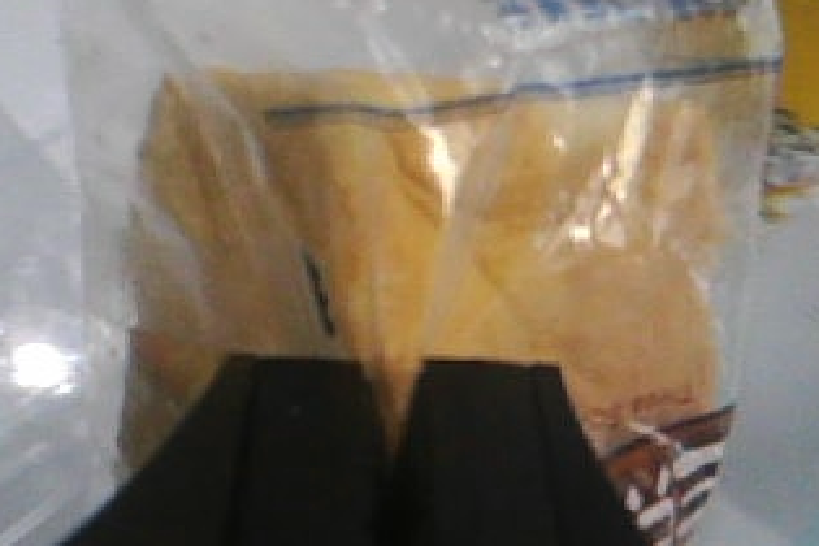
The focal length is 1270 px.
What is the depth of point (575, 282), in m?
0.15
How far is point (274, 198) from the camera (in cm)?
13.9
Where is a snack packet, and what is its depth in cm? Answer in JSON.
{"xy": [383, 141], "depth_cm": 14.1}
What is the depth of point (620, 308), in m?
0.15
